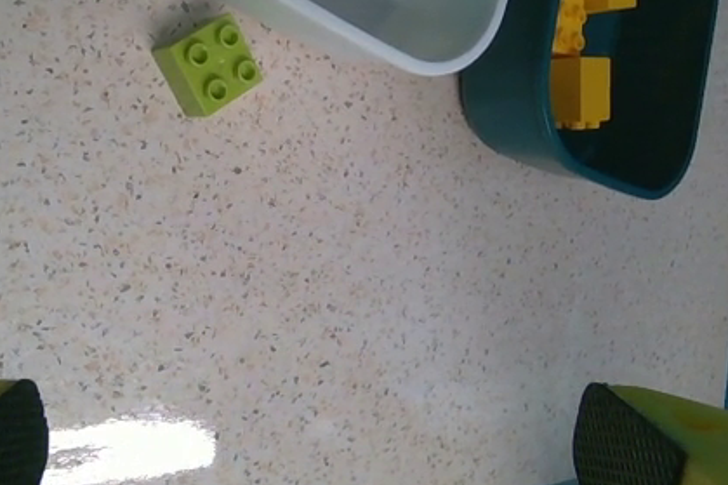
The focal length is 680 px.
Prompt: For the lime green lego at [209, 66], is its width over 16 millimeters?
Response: Yes.

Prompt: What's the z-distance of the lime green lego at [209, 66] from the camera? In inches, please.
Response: Approximately 10.7 inches.

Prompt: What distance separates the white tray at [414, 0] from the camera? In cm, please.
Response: Approximately 33.6 centimeters.

